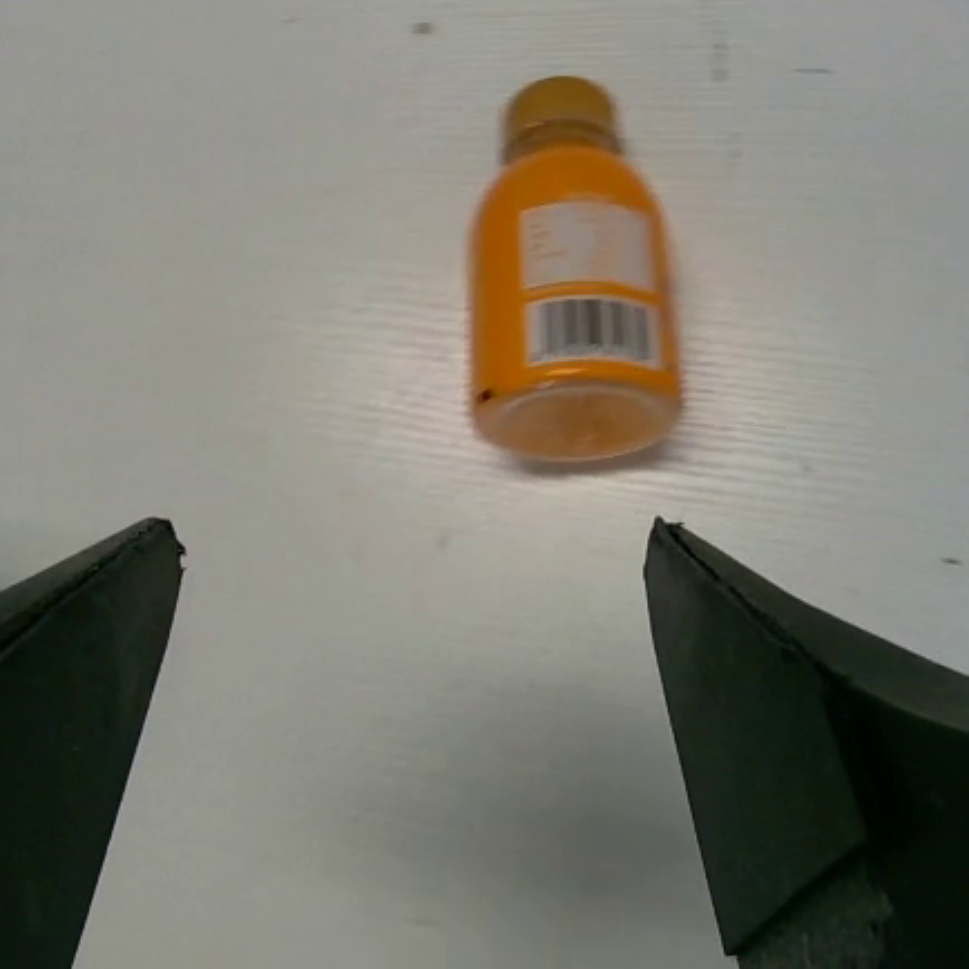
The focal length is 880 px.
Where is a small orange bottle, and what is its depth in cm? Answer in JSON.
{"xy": [572, 320], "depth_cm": 24.4}
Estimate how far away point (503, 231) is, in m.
0.262
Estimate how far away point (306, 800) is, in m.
0.311
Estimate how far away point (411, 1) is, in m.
0.340
